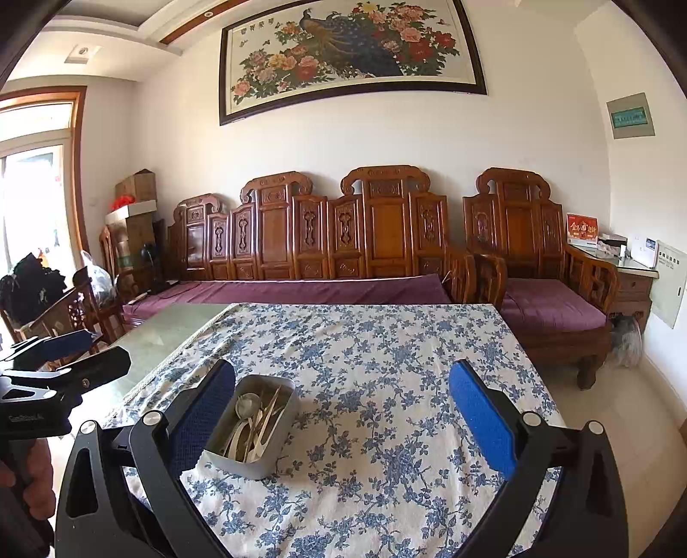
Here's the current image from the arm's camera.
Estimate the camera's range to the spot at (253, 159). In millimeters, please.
1568 millimeters
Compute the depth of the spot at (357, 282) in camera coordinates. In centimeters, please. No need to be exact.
145 centimeters
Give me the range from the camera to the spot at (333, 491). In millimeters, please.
304 millimeters
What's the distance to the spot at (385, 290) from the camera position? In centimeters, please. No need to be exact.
131 centimeters
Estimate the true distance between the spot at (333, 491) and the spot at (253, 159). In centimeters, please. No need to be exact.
182 centimeters
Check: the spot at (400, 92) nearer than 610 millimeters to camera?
no
